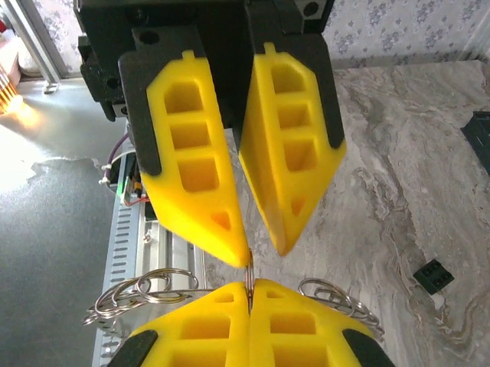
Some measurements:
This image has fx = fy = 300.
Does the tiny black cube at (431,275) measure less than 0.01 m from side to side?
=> no
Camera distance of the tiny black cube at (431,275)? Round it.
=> about 0.38 m
